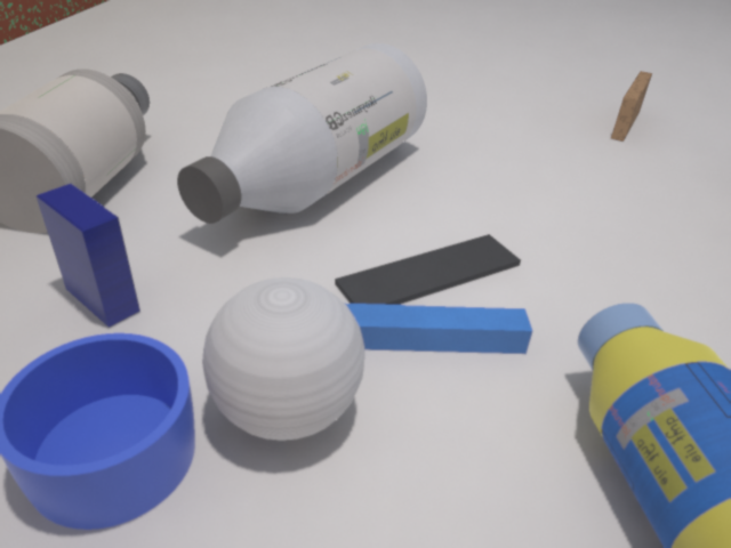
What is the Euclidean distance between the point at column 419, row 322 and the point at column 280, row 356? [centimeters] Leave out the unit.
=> 8.4
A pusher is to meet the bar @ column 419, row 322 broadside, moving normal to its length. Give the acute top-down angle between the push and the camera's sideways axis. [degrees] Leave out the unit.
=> 87
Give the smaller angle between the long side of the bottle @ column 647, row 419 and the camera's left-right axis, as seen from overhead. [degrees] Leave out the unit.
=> 81
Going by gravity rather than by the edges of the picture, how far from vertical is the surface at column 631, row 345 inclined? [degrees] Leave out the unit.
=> 47
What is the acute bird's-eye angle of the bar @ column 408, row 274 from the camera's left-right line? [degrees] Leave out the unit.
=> 29
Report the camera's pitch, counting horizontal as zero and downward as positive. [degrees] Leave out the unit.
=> 37
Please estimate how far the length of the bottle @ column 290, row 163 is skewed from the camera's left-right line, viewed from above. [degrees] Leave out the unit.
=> 57
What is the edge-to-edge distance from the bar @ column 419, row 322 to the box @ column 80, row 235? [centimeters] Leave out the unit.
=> 7.3
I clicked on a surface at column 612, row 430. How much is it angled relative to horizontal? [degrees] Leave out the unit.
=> 88
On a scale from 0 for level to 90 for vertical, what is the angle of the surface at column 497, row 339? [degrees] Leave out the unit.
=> 90
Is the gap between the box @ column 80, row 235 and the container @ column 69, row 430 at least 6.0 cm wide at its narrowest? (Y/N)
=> N
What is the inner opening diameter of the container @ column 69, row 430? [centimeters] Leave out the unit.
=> 5.2
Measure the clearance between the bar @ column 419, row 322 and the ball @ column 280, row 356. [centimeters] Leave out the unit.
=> 0.9
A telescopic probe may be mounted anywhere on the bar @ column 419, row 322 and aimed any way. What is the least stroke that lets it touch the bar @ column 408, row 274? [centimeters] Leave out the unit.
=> 0.6
